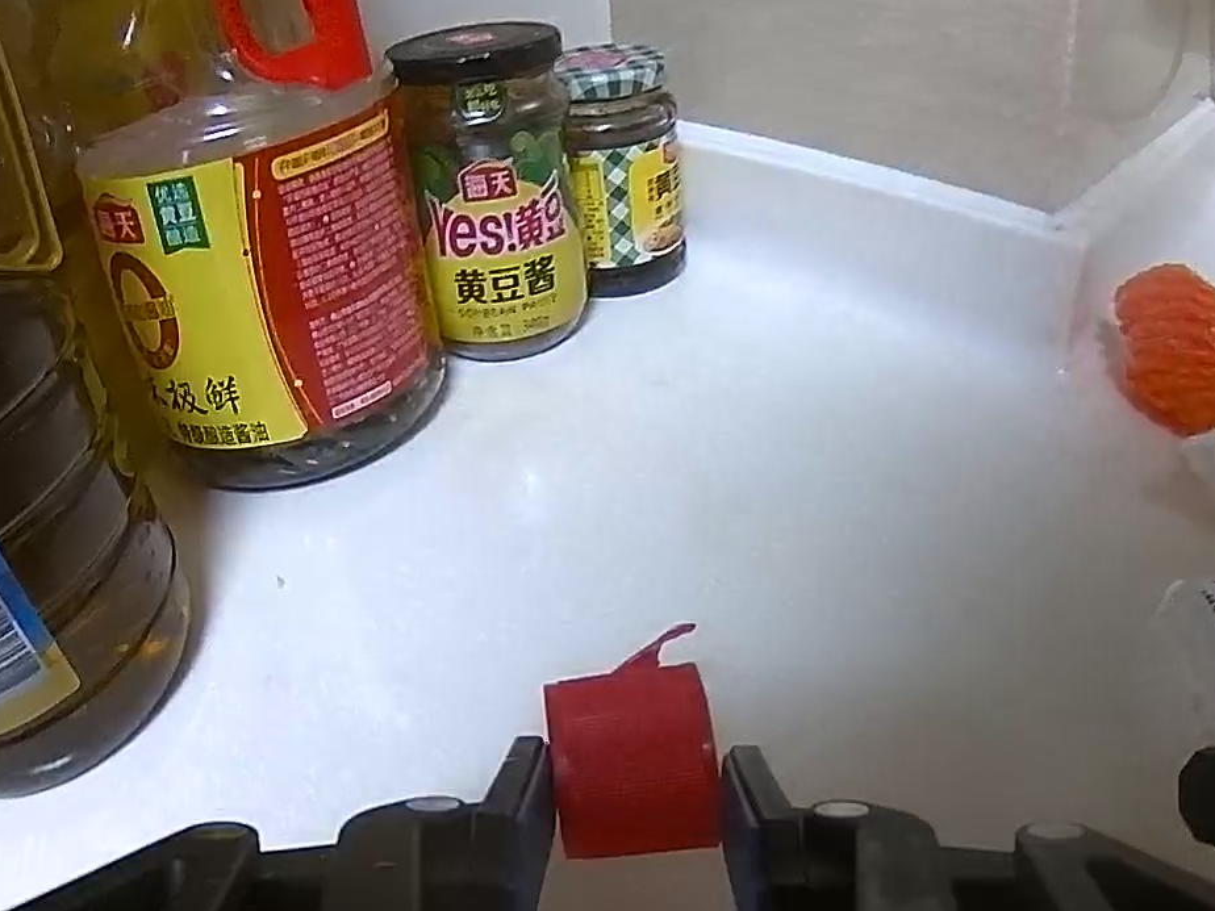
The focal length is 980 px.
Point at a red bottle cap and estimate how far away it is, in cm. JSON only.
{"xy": [634, 752], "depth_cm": 14.9}
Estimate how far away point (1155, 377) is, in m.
0.32
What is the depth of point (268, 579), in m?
0.29
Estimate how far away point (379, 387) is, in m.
0.32
